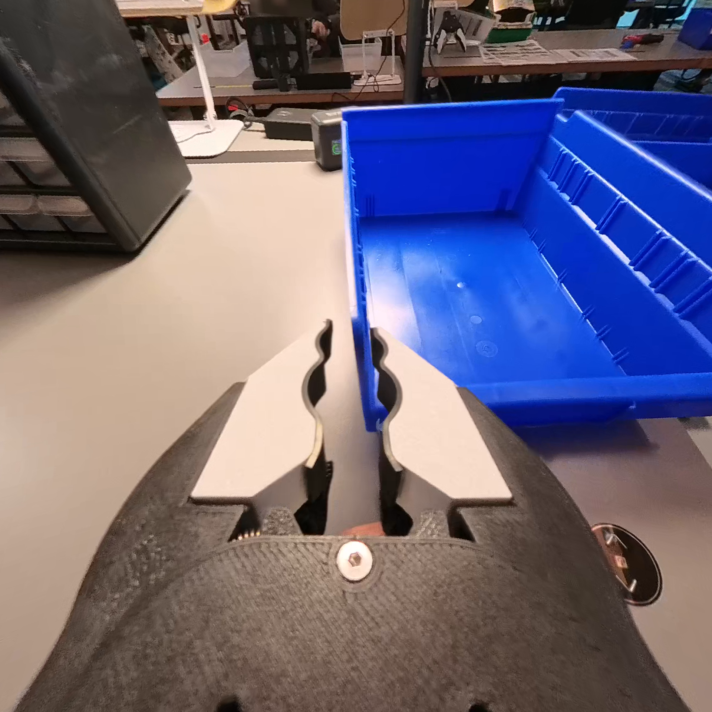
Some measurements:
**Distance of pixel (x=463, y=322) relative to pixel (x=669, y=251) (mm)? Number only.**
130

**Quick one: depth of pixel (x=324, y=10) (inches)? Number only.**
58.5

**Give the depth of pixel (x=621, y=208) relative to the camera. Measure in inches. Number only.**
8.7

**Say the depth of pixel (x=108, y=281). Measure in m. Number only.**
0.301

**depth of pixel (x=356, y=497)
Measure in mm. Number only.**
177

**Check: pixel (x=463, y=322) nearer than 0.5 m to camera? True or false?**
True

